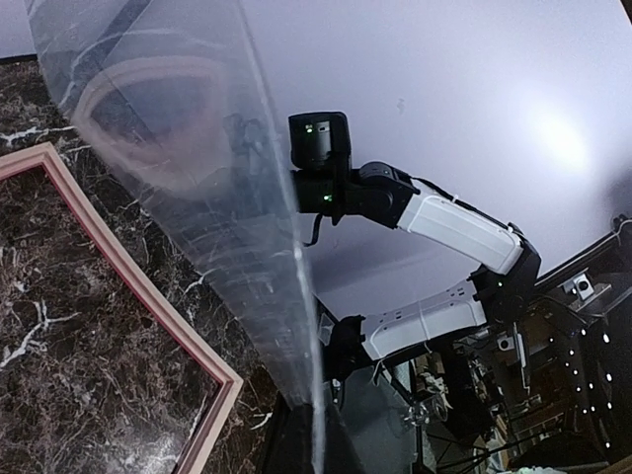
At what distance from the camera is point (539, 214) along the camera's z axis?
0.592 m

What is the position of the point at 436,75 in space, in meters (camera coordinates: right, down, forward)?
(0.228, -0.286, 0.520)

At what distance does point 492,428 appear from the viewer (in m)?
2.865

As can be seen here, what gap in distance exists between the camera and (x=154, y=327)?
0.398 metres

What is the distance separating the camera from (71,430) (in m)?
0.240

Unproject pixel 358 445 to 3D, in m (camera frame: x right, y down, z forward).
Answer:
(0.106, 0.428, 0.604)

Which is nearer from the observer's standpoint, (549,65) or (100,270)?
(100,270)

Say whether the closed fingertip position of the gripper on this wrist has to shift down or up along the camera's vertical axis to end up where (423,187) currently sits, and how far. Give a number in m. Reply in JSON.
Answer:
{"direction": "up", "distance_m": 0.117}

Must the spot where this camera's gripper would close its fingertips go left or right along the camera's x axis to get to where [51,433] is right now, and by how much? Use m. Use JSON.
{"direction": "left", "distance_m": 0.247}

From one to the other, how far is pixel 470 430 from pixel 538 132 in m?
3.384

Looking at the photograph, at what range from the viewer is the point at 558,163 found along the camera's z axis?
0.537 m

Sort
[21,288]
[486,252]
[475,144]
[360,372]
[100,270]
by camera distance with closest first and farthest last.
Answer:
[21,288] < [100,270] < [486,252] < [475,144] < [360,372]

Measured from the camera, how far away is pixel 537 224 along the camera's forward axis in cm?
60.2

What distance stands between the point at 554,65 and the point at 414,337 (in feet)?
1.835

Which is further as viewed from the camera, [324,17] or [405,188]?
[324,17]

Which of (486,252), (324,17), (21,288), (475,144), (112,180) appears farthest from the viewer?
(475,144)

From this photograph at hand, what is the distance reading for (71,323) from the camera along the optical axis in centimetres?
30.3

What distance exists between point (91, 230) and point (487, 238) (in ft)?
1.692

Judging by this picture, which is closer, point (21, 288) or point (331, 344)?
point (21, 288)

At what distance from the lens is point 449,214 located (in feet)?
1.287

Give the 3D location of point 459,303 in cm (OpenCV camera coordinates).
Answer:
(22.1, 9.5, 45.4)

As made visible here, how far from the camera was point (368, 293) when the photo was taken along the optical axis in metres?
0.748

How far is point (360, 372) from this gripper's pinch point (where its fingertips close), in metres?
0.736

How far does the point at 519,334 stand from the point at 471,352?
3263mm

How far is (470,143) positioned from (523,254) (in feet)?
0.845

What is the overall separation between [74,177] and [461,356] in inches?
149.38

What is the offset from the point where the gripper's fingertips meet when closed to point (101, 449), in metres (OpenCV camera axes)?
(-0.212, 0.161, 0.161)
